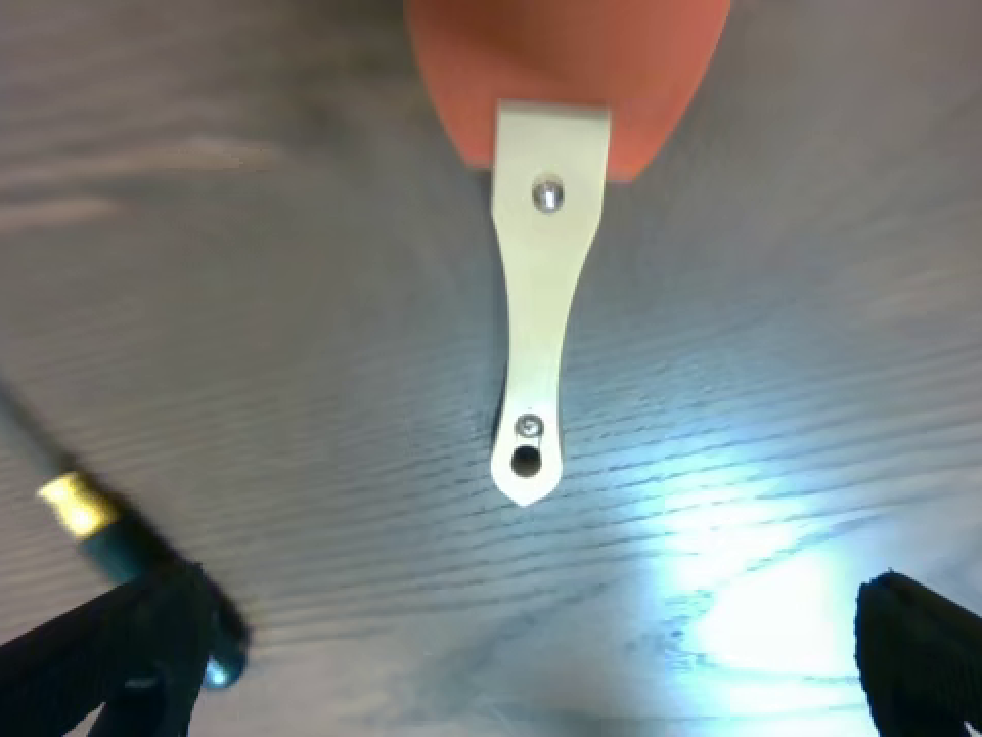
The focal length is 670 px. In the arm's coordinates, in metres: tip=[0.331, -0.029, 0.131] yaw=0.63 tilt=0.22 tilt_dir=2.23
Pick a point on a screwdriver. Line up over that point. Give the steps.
Screwdriver: at (113, 535)
Going straight down, the gripper lands at: (538, 381)
Gap right in the picture: about -0.154 m
Gap up in the picture: about -0.062 m
Picture right, in the arm's axes = (cos(yaw), sin(yaw)) = (cos(0.63), sin(0.63)) = (0.808, 0.589)
Picture up, in the arm's axes = (-sin(yaw), cos(yaw)) = (-0.589, 0.808)
Move = gap right * picture right + gap up * picture up = -0.154 * (0.808, 0.589) + (-0.062) * (-0.589, 0.808) = (-0.088, -0.141) m
Target = tip + move = (0.331, -0.029) + (-0.088, -0.141) = (0.243, -0.170) m
Length of the move = sqrt((-0.088)^2 + (-0.141)^2) = 0.166 m
Already lined up (within 0.02 m)? 0.166 >= 0.02, so no
